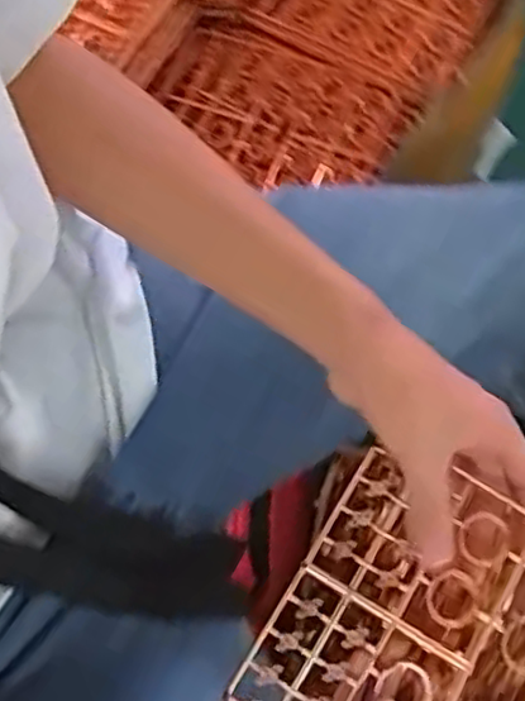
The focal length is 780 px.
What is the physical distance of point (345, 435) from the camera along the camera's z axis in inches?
23.99

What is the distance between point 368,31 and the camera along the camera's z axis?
751 mm

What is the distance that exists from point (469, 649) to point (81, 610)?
8.20 inches

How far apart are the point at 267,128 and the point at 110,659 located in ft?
1.675

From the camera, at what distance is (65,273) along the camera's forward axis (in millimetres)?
458

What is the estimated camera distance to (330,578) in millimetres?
408

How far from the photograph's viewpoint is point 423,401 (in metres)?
0.374

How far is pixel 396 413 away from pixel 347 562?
86 mm

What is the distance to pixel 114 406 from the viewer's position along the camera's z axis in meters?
0.468

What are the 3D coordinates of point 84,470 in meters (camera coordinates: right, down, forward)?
(-0.094, 0.064, 0.451)

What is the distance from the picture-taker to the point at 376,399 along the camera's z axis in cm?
38.5

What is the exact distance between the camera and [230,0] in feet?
2.558

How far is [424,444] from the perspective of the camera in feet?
1.252

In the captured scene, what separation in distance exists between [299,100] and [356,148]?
0.077 meters

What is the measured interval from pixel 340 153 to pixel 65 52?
1.210 ft

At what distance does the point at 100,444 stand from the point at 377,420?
16.3 centimetres

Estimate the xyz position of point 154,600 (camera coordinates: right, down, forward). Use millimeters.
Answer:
(-59, 145, 480)

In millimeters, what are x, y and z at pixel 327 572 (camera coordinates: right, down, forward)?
(36, 114, 409)
